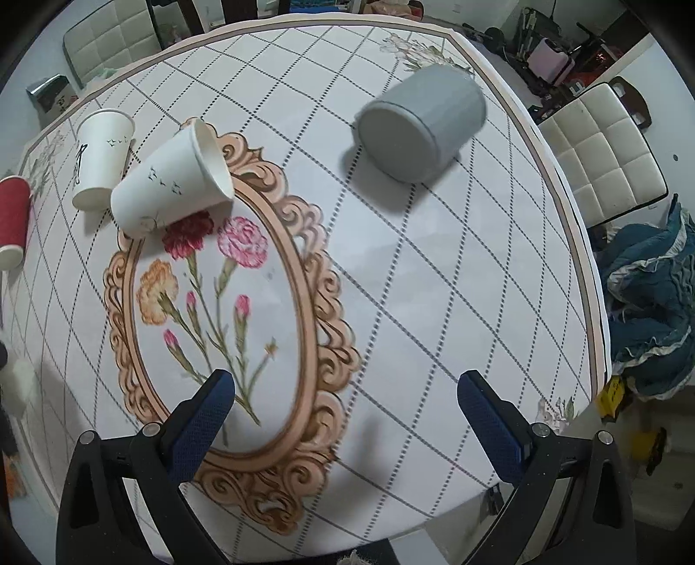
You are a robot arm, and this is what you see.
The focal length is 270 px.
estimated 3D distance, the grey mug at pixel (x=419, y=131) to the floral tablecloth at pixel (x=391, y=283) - 12 centimeters
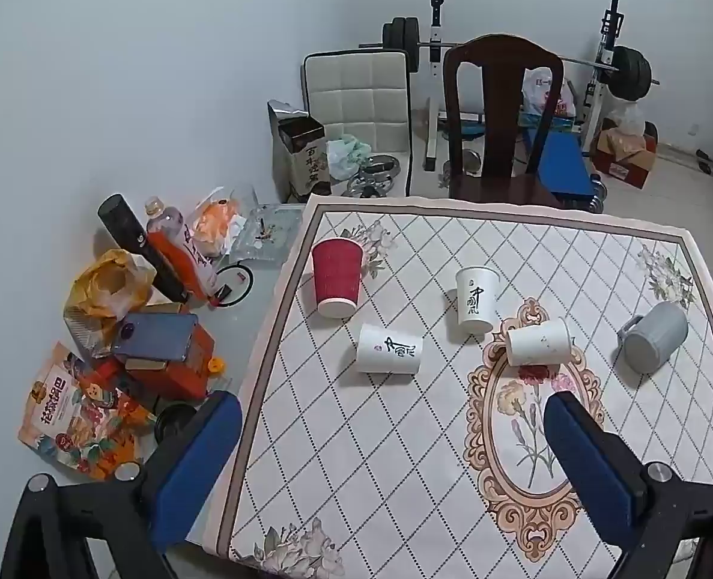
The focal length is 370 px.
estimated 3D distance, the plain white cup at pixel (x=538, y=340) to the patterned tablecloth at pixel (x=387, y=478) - 28 centimeters
